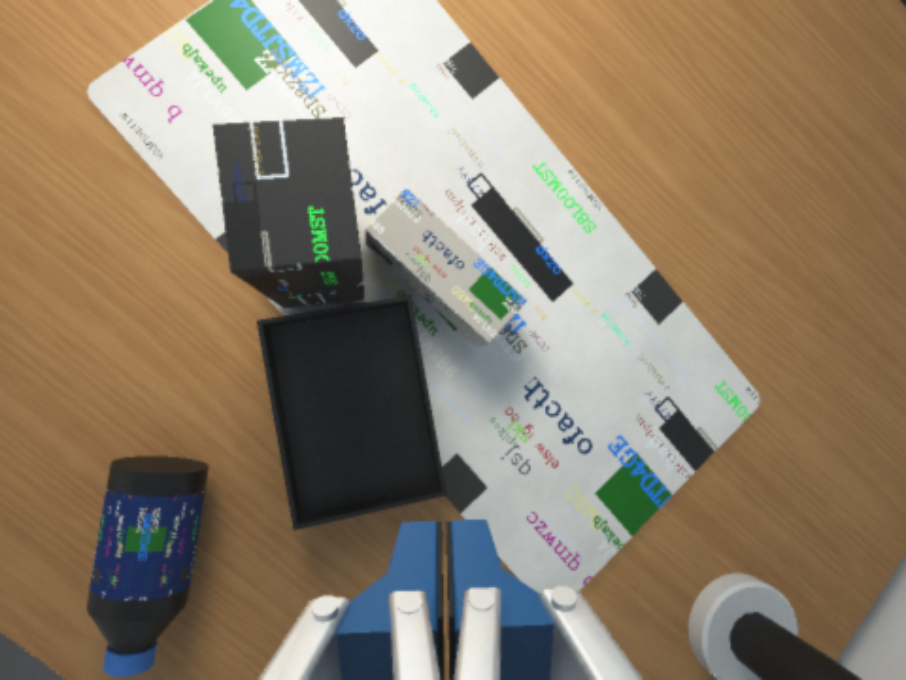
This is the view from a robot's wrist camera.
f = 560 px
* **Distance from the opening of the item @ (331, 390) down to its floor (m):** 0.03 meters
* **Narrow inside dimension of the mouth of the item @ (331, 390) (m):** 0.11 meters
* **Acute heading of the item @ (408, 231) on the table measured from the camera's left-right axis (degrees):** 42°
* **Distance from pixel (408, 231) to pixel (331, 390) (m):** 0.14 meters
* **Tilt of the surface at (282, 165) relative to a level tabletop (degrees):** 0°
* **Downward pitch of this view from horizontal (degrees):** 81°
